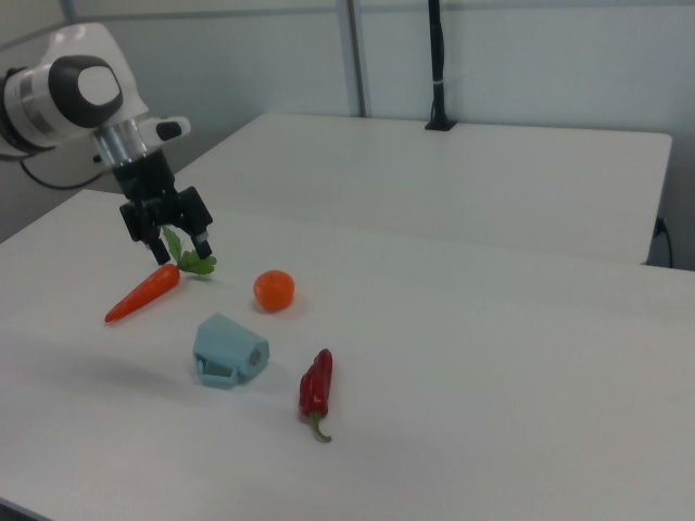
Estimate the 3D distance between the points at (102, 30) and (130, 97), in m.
0.09
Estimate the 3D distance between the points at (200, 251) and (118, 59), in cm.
28.2
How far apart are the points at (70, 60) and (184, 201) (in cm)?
22.7
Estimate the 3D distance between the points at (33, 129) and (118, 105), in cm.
11.0
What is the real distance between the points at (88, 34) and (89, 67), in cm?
7.4
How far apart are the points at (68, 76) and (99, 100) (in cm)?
4.4
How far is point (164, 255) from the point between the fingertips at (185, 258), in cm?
4.4
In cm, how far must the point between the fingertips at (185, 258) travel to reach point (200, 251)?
5.2
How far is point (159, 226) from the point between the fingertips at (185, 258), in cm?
6.3
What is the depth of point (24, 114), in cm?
79.2
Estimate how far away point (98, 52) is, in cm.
85.2
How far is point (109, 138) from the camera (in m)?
0.89
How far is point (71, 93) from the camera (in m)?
0.78
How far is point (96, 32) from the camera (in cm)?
85.8
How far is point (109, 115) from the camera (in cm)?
84.2
